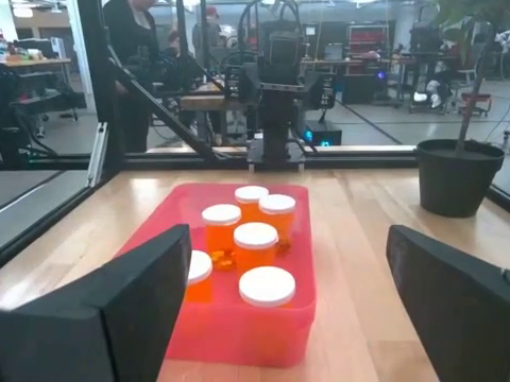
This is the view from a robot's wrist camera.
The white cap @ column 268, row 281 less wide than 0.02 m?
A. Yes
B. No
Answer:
B
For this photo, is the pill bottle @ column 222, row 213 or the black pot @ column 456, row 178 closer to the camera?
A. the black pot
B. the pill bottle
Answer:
B
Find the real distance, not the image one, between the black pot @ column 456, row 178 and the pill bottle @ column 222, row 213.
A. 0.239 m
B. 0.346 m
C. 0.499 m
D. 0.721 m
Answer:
B
